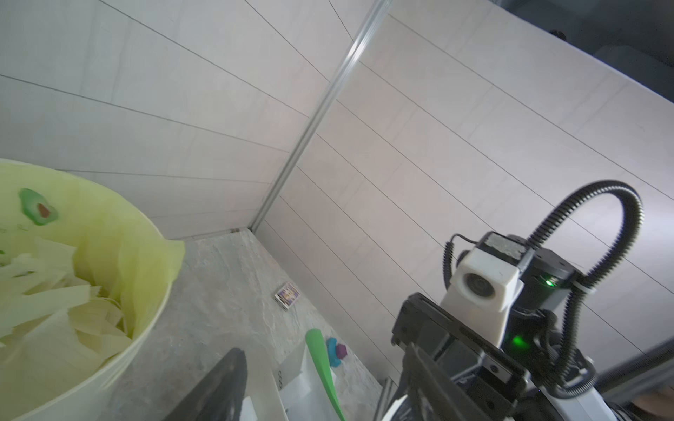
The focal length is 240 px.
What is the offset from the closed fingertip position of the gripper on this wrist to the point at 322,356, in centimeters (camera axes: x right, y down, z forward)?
(-0.7, 13.8, 25.4)

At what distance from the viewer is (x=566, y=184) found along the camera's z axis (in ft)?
1.79

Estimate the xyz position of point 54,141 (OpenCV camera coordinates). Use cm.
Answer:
(-42.3, -11.6, 36.4)

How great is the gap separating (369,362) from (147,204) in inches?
31.08

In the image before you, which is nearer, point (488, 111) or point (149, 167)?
point (149, 167)

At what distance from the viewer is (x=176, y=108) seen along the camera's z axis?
0.46 m

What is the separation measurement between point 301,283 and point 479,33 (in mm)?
872

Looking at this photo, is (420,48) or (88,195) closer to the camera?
(88,195)

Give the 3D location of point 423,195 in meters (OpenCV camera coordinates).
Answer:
(0.279, -0.068, 0.681)

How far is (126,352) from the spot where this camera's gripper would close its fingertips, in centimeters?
20.0

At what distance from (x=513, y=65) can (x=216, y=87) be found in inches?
26.99

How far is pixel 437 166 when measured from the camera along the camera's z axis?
2.160ft

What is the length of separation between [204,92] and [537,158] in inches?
30.10

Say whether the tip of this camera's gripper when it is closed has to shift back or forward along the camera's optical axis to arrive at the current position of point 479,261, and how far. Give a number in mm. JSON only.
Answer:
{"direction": "forward", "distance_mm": 79}

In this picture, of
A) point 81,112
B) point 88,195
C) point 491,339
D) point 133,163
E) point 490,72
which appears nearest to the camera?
point 491,339

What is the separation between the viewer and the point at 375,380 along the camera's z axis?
0.75 metres

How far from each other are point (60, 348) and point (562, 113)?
3.025 ft

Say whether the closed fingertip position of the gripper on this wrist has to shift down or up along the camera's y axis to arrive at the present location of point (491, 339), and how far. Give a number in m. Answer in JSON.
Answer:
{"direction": "down", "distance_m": 0.043}

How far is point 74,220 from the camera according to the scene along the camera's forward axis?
0.30 meters

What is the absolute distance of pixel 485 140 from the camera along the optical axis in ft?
1.98

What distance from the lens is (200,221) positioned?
28.58 inches

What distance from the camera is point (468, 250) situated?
0.20 meters

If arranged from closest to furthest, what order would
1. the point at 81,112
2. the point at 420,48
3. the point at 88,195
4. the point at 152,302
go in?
the point at 152,302 < the point at 88,195 < the point at 81,112 < the point at 420,48

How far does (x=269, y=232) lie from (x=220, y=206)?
0.23m

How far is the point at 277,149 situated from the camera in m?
0.77

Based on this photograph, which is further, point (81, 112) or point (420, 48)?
point (420, 48)

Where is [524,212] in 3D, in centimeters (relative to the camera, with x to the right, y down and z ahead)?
(49.3, -2.0, 58.5)
